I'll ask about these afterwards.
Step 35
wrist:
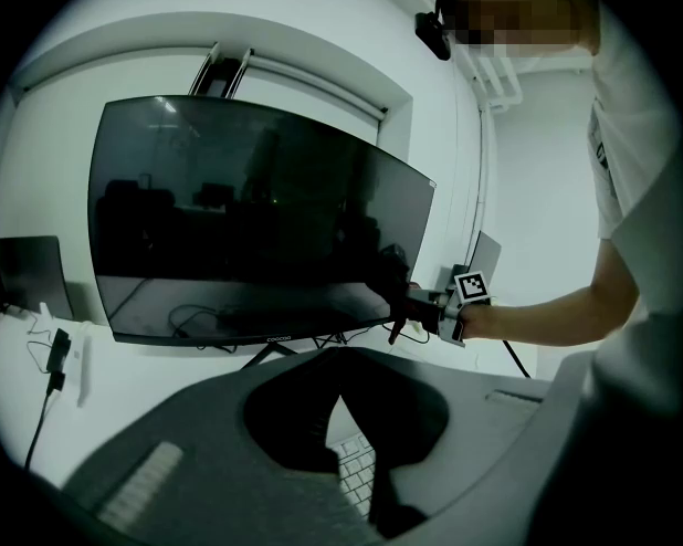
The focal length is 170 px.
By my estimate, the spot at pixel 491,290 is one hundred thirty-three centimetres from the camera.
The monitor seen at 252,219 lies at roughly twenty centimetres from the camera.
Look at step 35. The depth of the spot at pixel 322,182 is twenty-two centimetres.
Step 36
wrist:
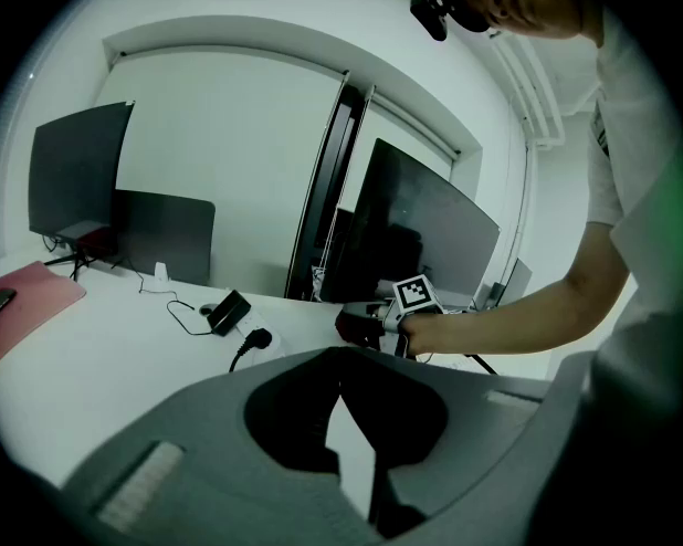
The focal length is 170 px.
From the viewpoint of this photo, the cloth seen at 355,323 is thirty-six centimetres away.
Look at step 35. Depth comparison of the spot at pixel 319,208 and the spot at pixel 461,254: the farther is the spot at pixel 461,254.
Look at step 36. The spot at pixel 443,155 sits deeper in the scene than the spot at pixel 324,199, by eleven centimetres.
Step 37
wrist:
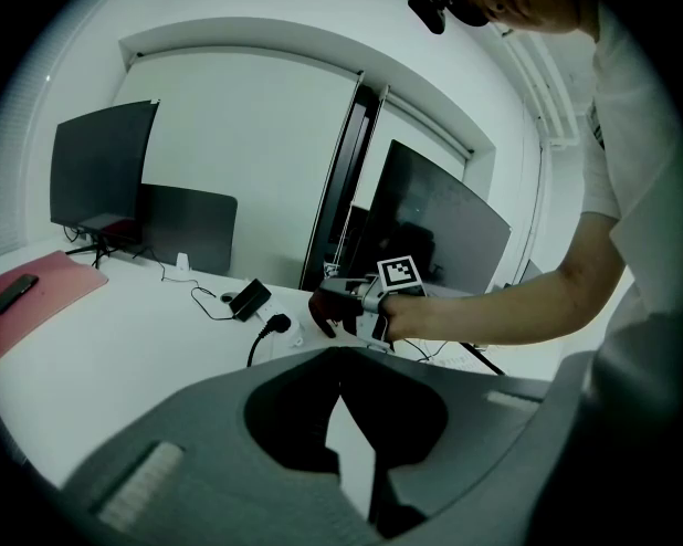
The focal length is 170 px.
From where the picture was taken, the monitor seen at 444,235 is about forty-one centimetres away.
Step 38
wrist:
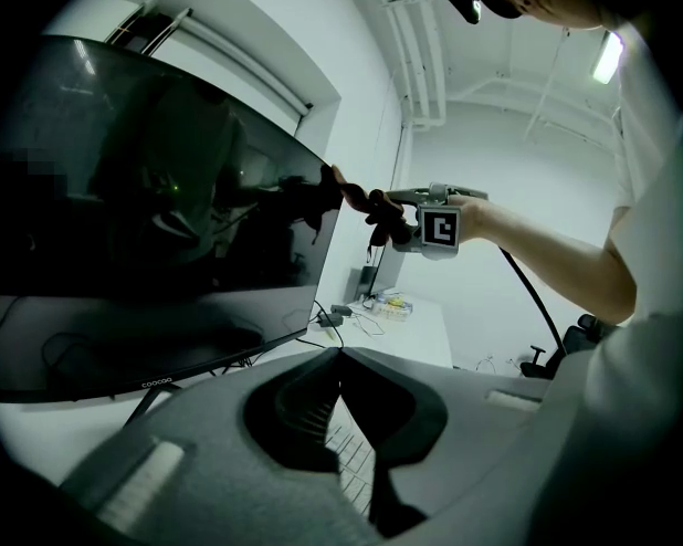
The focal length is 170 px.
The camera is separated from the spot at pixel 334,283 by ninety-nine centimetres.
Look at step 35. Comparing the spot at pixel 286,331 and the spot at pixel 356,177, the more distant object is the spot at pixel 286,331.
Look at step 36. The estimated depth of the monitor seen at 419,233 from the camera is thirty-eight centimetres.
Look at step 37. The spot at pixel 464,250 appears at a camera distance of forty-five centimetres.
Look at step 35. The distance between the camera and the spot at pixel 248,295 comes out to twenty-three centimetres.
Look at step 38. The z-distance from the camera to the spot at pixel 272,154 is eighteen centimetres.
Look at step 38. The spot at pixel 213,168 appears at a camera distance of thirteen centimetres.
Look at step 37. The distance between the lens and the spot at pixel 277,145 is fifty-three centimetres.
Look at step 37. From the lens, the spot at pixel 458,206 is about thirty-eight centimetres away.
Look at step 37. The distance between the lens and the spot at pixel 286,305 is forty-five centimetres.
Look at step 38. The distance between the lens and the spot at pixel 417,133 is one hundred sixty-three centimetres.
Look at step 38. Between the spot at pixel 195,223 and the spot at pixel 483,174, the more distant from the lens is the spot at pixel 483,174.
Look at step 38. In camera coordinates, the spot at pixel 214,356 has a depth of twenty centimetres.
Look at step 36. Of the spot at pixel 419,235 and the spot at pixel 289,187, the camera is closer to the spot at pixel 419,235.
